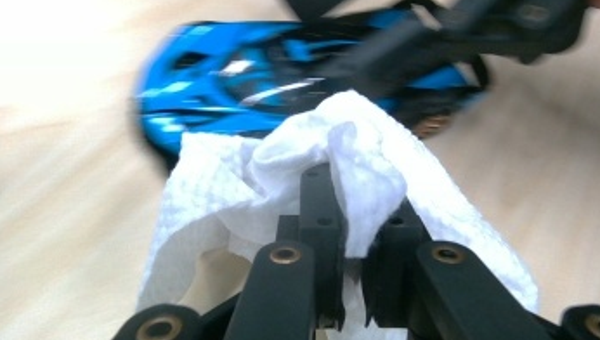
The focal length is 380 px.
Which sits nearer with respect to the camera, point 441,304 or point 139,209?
point 441,304

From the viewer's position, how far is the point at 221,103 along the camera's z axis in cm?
14.2

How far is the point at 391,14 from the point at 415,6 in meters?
0.015

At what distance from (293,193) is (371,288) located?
0.093ft

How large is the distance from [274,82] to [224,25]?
0.121 ft

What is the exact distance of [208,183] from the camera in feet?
0.289

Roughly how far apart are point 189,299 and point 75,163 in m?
0.070

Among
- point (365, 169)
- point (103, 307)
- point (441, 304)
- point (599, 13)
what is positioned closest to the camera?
point (441, 304)

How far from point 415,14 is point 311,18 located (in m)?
0.057

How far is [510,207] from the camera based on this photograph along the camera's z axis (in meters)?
0.172

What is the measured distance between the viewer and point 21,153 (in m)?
0.141

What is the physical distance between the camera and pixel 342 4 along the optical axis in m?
0.165

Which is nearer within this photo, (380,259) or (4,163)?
(380,259)

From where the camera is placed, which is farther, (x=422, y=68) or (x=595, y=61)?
(x=595, y=61)

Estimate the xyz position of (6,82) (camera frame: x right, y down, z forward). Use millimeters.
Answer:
(-119, -36, 155)

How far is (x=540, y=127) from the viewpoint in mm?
204

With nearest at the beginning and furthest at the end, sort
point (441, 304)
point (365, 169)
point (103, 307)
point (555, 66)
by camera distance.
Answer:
point (441, 304) → point (365, 169) → point (103, 307) → point (555, 66)

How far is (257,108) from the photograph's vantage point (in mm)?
142

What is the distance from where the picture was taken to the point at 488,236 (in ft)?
0.301

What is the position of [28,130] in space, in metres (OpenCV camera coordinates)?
(-0.104, -0.015, 0.146)

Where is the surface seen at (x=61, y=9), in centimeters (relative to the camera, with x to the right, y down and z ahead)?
(-11.3, -7.6, 18.1)

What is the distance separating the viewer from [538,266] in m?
0.158

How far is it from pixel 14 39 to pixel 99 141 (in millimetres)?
67
